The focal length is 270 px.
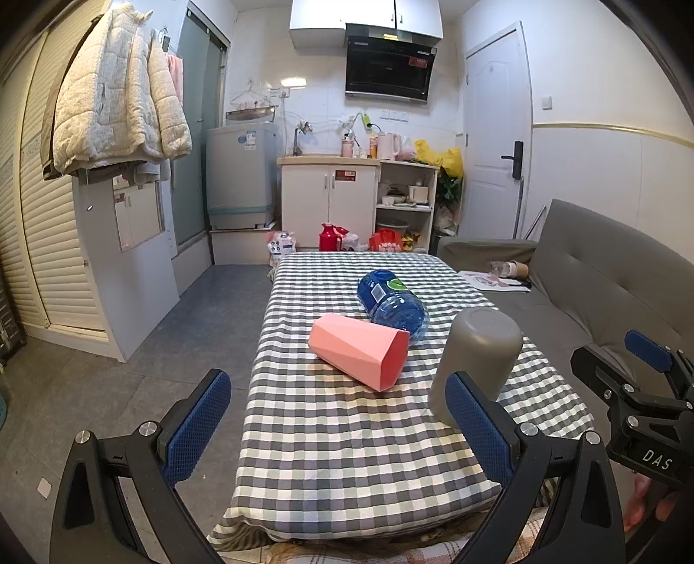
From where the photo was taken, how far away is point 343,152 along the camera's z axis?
186.0 centimetres

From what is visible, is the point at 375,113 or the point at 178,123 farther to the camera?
the point at 375,113

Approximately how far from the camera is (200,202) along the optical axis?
1732 mm

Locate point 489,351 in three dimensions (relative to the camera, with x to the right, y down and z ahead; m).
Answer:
(0.117, 0.042, 0.179)

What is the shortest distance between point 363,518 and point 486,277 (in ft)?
3.819

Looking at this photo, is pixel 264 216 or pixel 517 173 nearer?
pixel 517 173

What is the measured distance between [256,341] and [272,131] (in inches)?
63.45

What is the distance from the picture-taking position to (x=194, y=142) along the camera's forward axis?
1465 millimetres

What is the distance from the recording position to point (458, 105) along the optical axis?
5.973 feet

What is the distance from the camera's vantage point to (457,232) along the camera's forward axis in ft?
7.246

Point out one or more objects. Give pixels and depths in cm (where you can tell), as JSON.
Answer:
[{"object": "blue water bottle", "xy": [393, 302]}, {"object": "pink faceted cup", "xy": [360, 352], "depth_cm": 24.6}]

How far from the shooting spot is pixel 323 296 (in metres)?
0.450

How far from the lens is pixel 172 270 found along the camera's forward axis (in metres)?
1.369

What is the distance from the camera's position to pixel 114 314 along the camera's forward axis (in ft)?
2.802

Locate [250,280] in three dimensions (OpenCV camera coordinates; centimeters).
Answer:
(-58.5, -11.0, 173.3)

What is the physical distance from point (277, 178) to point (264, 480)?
7.027 ft

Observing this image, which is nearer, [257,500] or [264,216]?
[257,500]

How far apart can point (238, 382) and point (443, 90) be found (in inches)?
108.03
